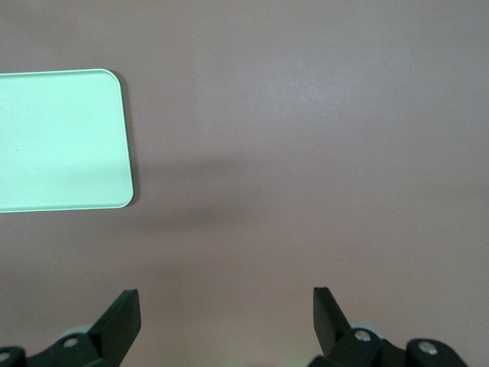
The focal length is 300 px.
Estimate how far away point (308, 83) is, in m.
0.544
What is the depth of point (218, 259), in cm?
62.1
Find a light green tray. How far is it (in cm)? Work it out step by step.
Location: (65, 152)
Opposite edges: (61, 71), (66, 209)
Size in the image = sqrt((66 - 61)^2 + (209 - 71)^2) = 138 px
Actual size: about 26.8 cm
Depth = focal length * actual size / size in the image = 300 * 26.8 / 138 = 58.3 cm
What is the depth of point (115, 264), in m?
0.629
